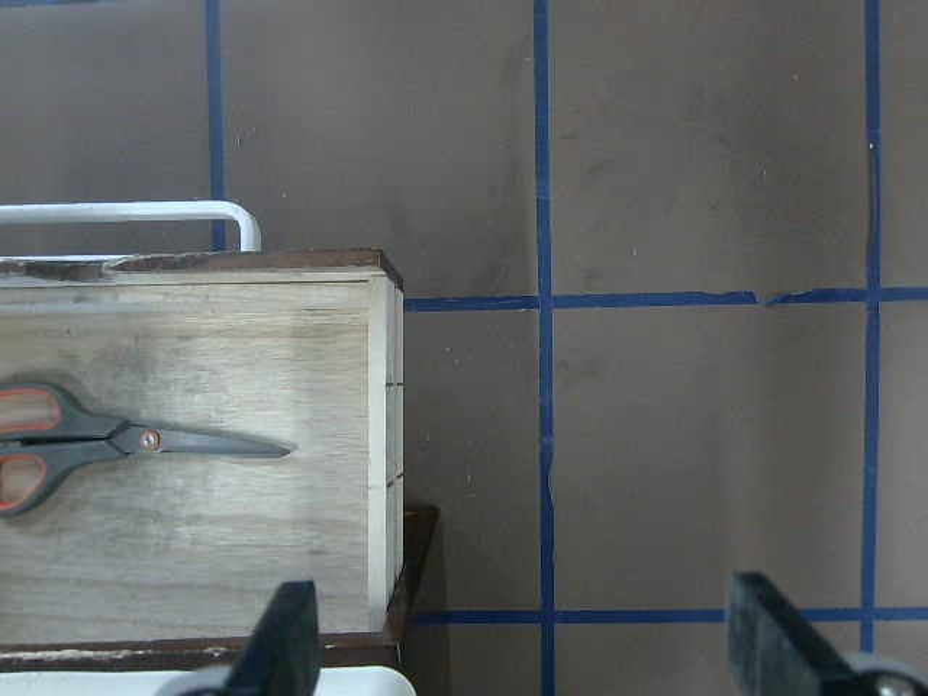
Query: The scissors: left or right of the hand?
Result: Left.
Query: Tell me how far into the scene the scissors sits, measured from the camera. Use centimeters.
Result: 38.9 cm.
